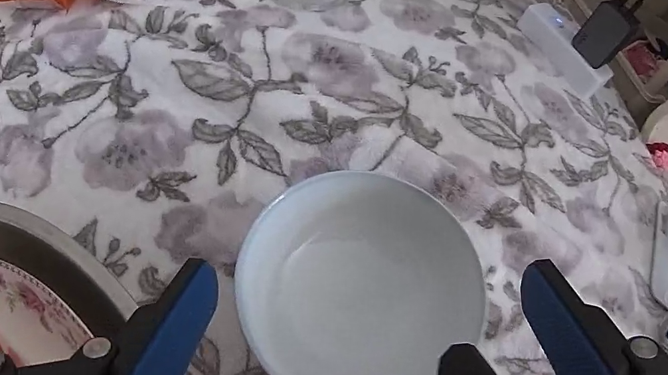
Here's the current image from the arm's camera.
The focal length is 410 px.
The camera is 216 millimetres above the tabletop.
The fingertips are 93 millimetres off the tabletop.
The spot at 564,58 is 15 millimetres above the tabletop.
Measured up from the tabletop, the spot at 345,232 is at 29 millimetres.
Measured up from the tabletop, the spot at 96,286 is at 56 millimetres.
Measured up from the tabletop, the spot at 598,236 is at 0 millimetres.
